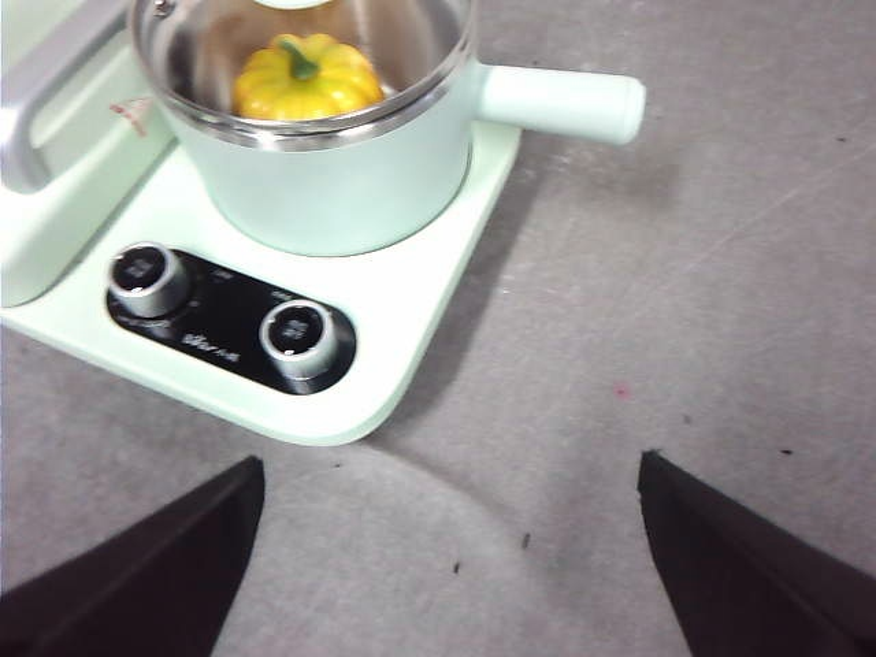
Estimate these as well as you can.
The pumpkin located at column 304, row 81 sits 26.0 cm from the gripper's fingertips.
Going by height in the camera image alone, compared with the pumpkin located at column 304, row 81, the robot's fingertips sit lower.
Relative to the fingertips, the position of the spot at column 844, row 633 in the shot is lower.
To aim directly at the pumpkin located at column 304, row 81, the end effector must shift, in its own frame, up.
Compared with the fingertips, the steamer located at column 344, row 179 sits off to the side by 4.8 cm to the left.
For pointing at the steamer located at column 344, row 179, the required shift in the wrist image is up.
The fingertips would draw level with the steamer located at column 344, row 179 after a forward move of 17.9 cm.
